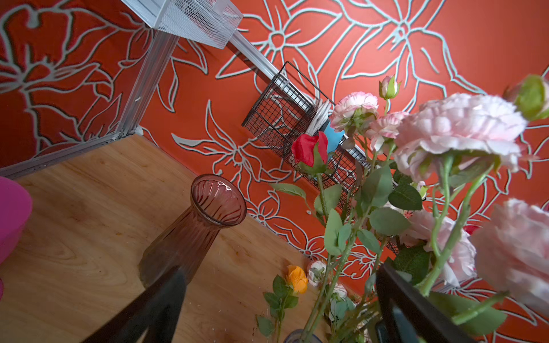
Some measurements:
Operator: How far does the TCP still need to travel forward to reach the level of the brown vase in millimeters?
Robot: roughly 217 millimeters
Operator: Is the brown vase positioned to the left or right of the gripper in this frame?
Robot: left
Operator: How far should the end effector advance along its axis to be level with the red rose seen at (x=304, y=144) in millimeters?
Robot: roughly 197 millimeters
Operator: right of the claw: the red rose seen at (x=304, y=144)? Answer yes or no.
Robot: yes
